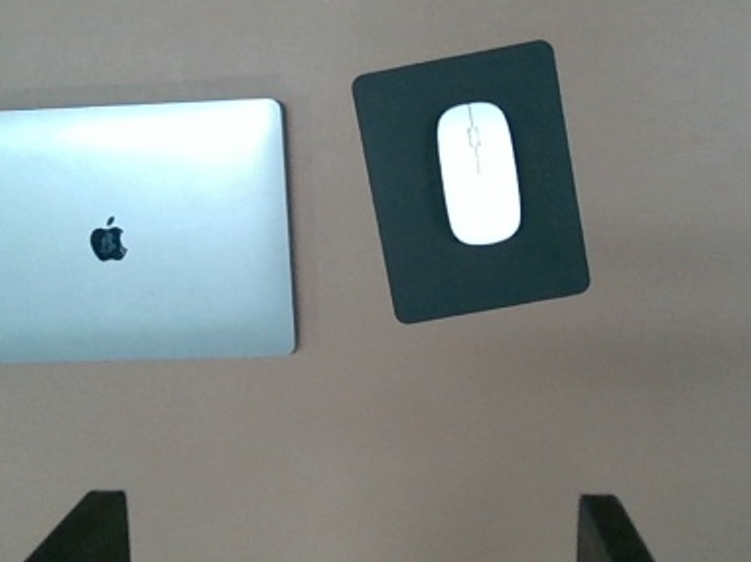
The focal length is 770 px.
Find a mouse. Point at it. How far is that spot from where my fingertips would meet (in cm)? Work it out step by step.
Where the fingertips would meet: pixel (352, 534), depth ≈ 16.4 cm
Mouse: pixel (477, 172), depth ≈ 59.8 cm
Ahead = object depth - fingertip depth = 59.8 - 16.4 = 43.4 cm
Right of the fingertips ≈ 7.1 cm
Down from the fingertips ≈ -11.9 cm
Distance = √(ahead² + right² + down²) = √(43.4² + 7.1² + (-11.9)²) = 45.6 cm
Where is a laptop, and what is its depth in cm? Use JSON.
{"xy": [109, 259], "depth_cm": 63.2}
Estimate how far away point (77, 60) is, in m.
0.619
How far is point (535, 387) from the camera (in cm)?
64.4
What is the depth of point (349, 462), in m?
0.657
